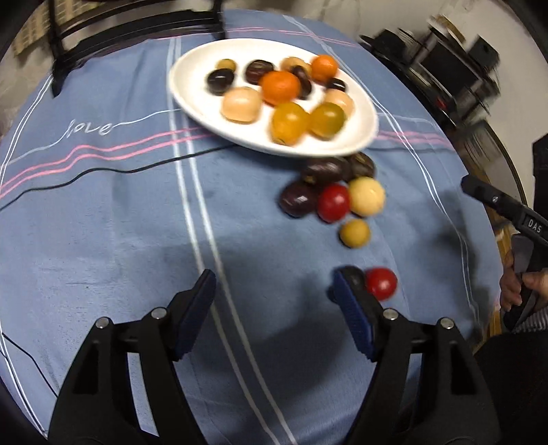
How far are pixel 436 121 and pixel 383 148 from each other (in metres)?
0.930

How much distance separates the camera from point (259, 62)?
0.218 meters

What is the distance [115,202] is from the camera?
0.455 feet

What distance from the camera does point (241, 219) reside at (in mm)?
167

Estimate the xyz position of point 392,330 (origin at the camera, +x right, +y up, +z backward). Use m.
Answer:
(0.045, -0.043, -0.062)

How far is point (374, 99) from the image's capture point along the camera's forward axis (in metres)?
0.293

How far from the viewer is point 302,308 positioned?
0.479 feet

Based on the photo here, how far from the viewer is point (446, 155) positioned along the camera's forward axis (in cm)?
29.5

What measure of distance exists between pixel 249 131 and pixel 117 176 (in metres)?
0.132

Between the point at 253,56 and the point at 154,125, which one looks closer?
the point at 154,125

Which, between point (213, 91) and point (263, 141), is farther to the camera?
point (213, 91)

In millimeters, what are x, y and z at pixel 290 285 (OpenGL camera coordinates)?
(13, -52, -153)

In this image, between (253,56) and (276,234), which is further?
(253,56)

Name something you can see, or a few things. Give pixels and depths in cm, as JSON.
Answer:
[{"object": "white plate", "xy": [192, 79], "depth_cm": 19.7}, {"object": "red tomato", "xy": [332, 203], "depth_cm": 16.5}]

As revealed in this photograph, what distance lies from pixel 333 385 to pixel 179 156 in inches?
9.32

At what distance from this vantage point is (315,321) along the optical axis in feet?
0.471

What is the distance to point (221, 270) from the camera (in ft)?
0.478

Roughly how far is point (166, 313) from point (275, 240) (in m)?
0.107
